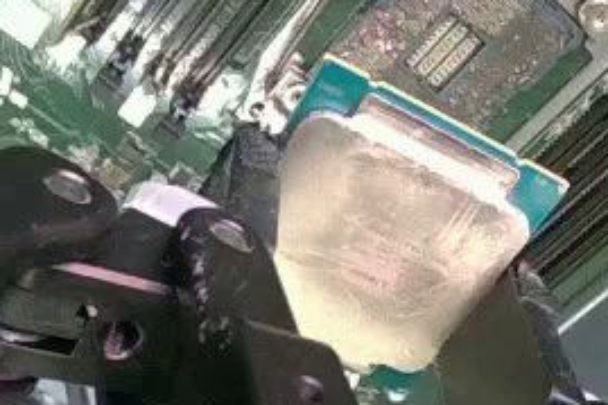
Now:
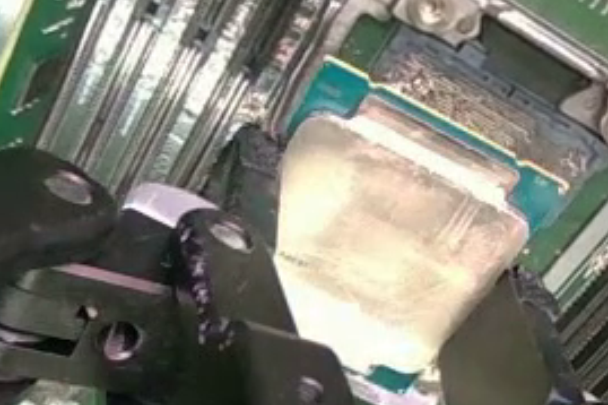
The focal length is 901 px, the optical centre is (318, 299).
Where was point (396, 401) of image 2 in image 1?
hidden
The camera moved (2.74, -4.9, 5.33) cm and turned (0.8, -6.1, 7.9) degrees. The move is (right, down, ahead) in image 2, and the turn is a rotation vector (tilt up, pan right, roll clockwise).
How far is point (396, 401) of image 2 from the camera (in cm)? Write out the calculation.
Match in image 1: hidden, so can't triangulate
Estimated depth ≈ 22.3 cm
